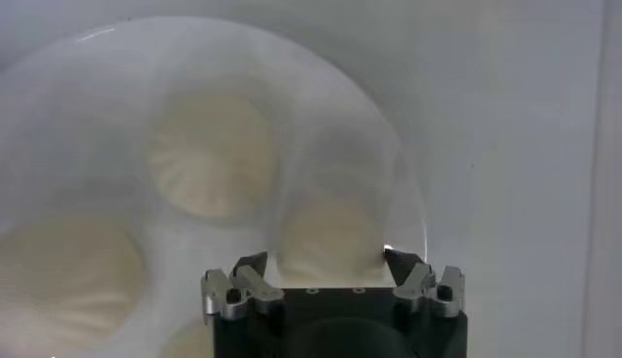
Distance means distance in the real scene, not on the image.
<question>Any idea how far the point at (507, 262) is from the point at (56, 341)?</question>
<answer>Around 0.342 metres, point to point.</answer>
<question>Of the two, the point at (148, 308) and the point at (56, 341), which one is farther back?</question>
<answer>The point at (148, 308) is further.</answer>
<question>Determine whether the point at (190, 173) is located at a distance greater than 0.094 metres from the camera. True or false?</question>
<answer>True.</answer>
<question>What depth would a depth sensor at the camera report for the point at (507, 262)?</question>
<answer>Close to 0.292 metres.</answer>
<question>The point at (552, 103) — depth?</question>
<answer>0.299 metres, roughly.</answer>
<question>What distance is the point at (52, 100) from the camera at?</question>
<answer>The camera is 0.185 metres from the point at (52, 100).</answer>
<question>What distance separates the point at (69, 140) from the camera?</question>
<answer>0.192 metres.</answer>
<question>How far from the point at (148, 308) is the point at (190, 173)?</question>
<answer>approx 0.094 metres</answer>
